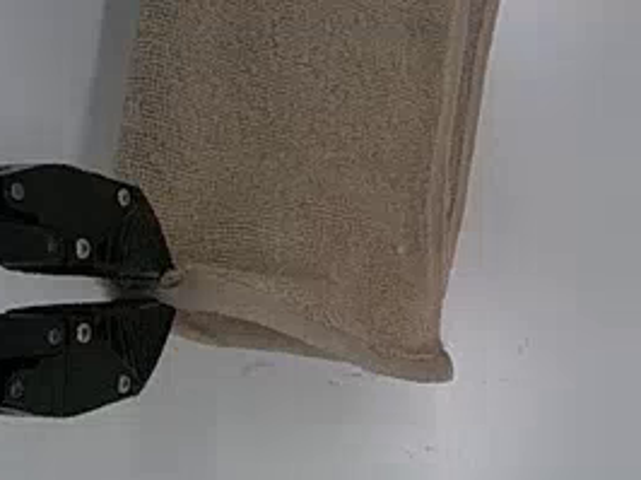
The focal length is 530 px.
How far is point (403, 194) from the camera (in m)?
0.251
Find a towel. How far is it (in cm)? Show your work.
Position in the image: (304, 100)
Edges: (118, 149), (467, 192)
Span in the image = sqrt((467 - 118)^2 + (192 - 149)^2) = 352 px
True span ≈ 16.4 cm
Distance = focal length * true span / span in the image = 530 * 16.4 / 352 = 24.7 cm
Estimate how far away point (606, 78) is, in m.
0.319
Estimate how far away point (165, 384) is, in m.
0.231
